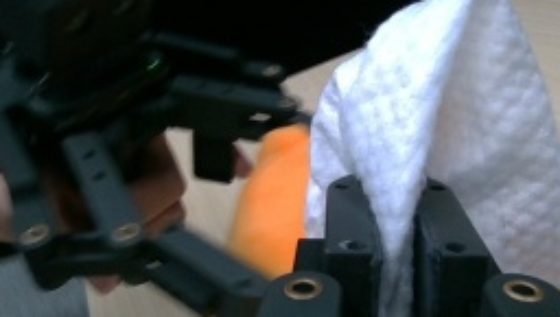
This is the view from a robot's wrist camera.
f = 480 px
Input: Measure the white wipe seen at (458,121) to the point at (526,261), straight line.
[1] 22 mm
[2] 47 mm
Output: 2
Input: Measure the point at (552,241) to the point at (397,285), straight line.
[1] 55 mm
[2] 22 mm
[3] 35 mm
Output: 1
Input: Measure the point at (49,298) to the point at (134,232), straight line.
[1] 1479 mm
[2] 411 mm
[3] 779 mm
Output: 1
